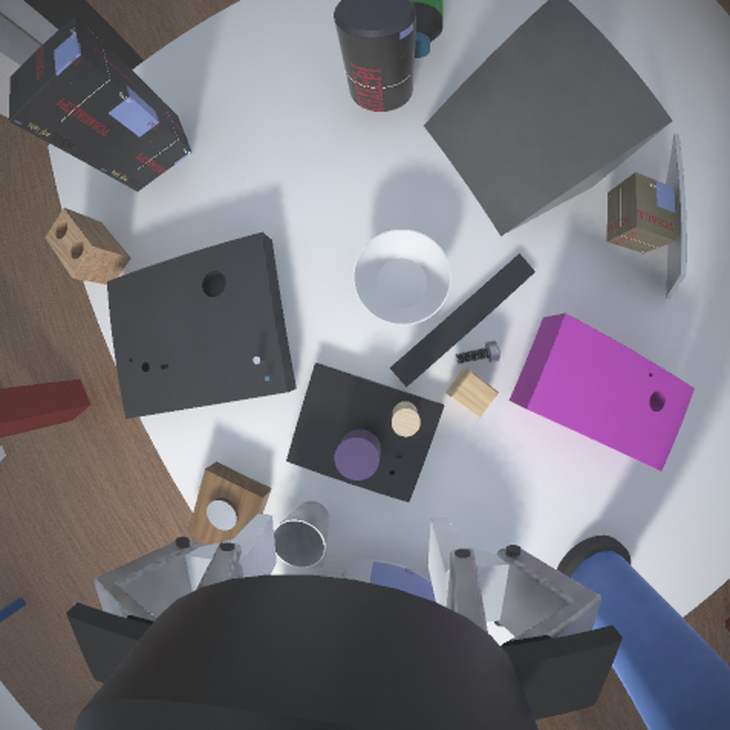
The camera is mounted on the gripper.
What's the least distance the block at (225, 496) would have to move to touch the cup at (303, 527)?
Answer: ~28 millimeters
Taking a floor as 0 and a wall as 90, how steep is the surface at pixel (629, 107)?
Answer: ~51°
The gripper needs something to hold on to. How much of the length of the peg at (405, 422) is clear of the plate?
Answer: ~41 millimeters
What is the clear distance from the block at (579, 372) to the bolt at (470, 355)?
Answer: ~27 millimeters
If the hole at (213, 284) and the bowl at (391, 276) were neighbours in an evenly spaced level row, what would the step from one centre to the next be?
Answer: ~169 millimeters
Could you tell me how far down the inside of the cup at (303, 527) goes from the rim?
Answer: ~59 millimeters
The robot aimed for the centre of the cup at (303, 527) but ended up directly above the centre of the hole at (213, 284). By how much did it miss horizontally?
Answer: ~239 millimeters
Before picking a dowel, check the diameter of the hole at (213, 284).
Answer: ~24 millimeters
